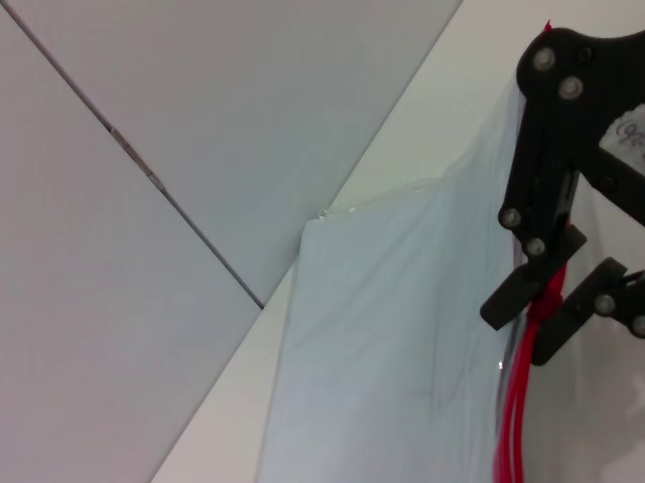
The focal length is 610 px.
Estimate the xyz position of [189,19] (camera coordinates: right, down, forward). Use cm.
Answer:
(-7.9, -14.1, 38.8)

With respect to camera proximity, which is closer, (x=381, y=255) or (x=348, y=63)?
(x=381, y=255)

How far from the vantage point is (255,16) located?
0.429m

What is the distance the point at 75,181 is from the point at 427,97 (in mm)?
333

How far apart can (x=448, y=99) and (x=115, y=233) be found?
314mm

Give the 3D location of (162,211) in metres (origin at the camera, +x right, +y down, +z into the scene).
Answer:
(-0.096, -0.020, 0.387)

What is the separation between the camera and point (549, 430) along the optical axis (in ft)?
0.945

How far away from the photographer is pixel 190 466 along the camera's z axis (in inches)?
15.31

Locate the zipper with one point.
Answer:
[514,423]

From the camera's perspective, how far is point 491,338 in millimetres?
328

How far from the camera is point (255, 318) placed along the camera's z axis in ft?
1.507

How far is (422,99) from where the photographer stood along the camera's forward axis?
559 mm

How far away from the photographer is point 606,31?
496mm

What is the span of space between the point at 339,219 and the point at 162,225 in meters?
0.156

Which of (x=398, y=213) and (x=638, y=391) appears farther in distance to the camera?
(x=398, y=213)

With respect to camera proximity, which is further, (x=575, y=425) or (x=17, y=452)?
(x=17, y=452)

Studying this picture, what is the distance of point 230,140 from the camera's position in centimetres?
42.4

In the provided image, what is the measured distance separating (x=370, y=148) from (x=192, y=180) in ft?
0.648
